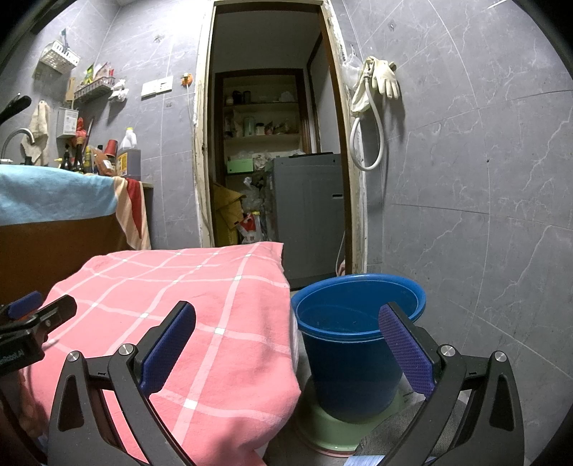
### Which is nearest the camera out of the blue bucket at (358, 323) and pixel (258, 66)?
Between pixel (258, 66) and the blue bucket at (358, 323), the nearer to the camera turns out to be the blue bucket at (358, 323).

### checking depth order, the green basin at (322, 427) or pixel (402, 318) nearer the camera?
From the camera's viewpoint, the closer of the green basin at (322, 427) and pixel (402, 318) is pixel (402, 318).

### Camera distance of pixel (421, 242)? Answer in centimeters.
The camera sees pixel (421, 242) at a depth of 71.7 centimetres.

